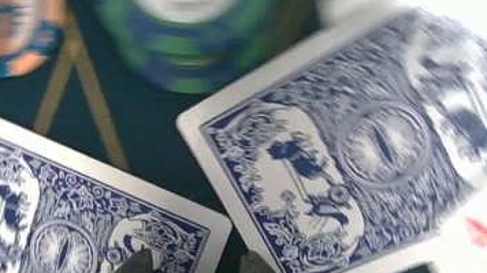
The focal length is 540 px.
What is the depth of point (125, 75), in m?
0.146
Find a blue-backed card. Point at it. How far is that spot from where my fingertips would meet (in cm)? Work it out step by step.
Where the fingertips would meet: pixel (195, 266), depth ~ 14.9 cm
Blue-backed card: pixel (338, 154), depth ~ 13.6 cm
Ahead = object depth - fingertip depth = 13.6 - 14.9 = -1.3 cm
Right of the fingertips ~ 3.7 cm
Down from the fingertips ~ -3.0 cm
Distance = sqrt(ahead**2 + right**2 + down**2) = sqrt((-1.3)**2 + 3.7**2 + (-3.0)**2) = 4.9 cm
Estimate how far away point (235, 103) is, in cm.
14.0
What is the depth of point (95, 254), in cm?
16.1
